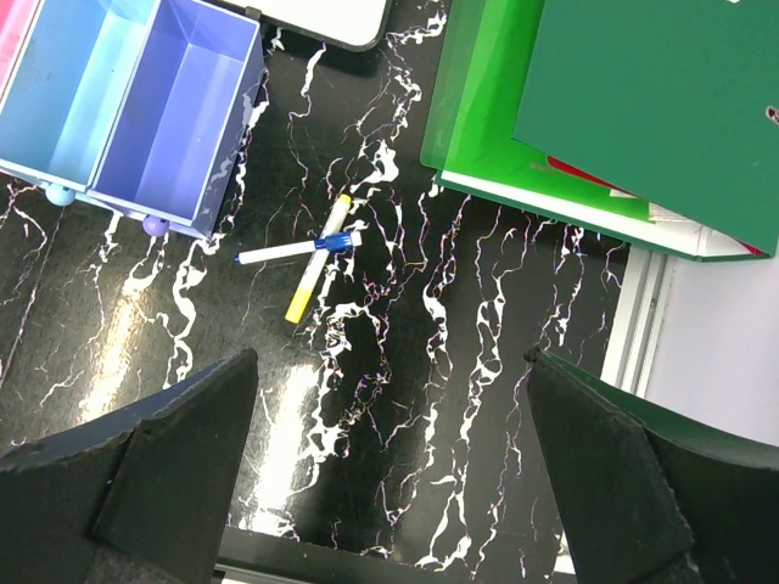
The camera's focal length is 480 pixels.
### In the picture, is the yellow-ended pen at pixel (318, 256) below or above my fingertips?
In the picture, the yellow-ended pen at pixel (318, 256) is above the fingertips.

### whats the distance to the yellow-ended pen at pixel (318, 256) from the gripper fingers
I'd put it at 11.4 inches.

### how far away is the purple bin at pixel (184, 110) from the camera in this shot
That's 16.4 inches.

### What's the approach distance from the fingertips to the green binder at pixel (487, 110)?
Around 13.7 inches to go.

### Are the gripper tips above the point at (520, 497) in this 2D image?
Yes.

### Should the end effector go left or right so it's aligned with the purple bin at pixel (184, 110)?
Left, judging by the image.

